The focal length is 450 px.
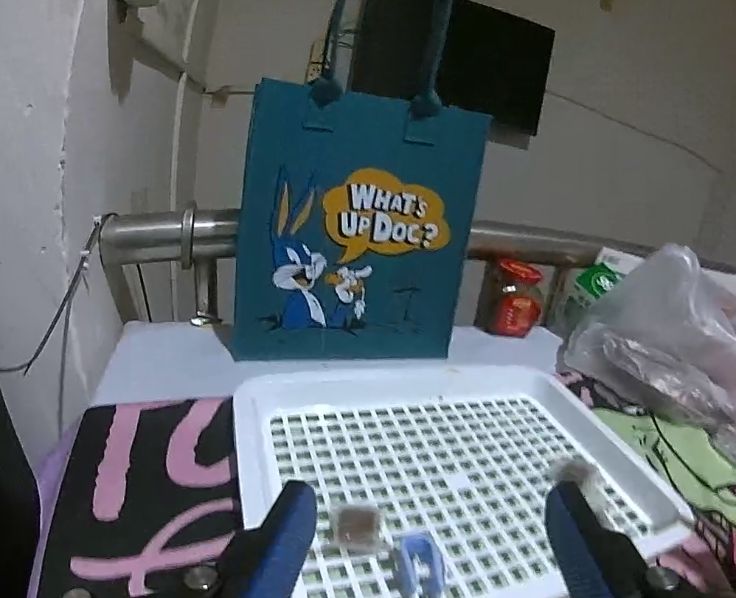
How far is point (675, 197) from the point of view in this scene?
6.812 ft

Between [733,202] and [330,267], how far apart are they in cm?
266.7

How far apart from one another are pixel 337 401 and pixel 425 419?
81 millimetres

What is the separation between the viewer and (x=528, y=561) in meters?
0.246

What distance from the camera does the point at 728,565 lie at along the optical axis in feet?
0.769

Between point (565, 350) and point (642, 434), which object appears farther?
point (565, 350)

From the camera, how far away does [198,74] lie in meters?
1.135

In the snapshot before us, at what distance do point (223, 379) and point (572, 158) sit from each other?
1.895 metres

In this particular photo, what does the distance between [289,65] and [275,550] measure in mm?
1638

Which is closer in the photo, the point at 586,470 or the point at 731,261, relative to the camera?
the point at 586,470

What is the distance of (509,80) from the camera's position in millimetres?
1553

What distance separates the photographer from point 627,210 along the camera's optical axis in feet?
6.650

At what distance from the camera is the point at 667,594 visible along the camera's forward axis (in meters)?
0.054

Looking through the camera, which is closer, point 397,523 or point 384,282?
point 397,523

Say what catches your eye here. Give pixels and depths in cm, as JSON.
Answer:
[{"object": "brown wrapped candy", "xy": [358, 526], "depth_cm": 25.2}, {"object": "small blue clip", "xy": [419, 567], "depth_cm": 22.8}, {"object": "teal tote bag", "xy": [356, 226], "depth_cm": 49.3}, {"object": "white slotted tray", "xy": [260, 455], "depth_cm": 30.7}]

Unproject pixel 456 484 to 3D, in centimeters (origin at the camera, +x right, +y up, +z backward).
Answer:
(6.5, -14.1, -31.9)

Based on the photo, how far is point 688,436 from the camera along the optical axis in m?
0.413

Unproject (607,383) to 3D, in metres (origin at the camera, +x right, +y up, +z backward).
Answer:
(0.300, -0.101, -0.506)
